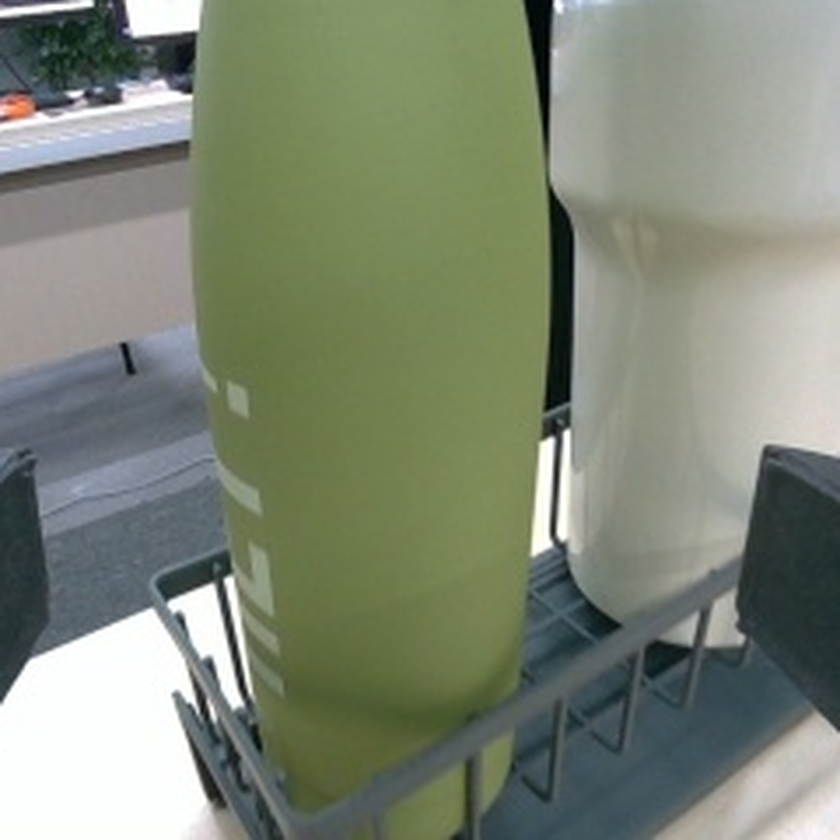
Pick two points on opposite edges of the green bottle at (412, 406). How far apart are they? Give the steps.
True span: about 6.2 cm
Endpoints: (211, 406), (540, 406)
Apparent span = 540 - 211 = 329 px
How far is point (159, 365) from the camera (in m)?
2.187
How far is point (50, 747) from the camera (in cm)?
29.2
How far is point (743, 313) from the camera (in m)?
0.187
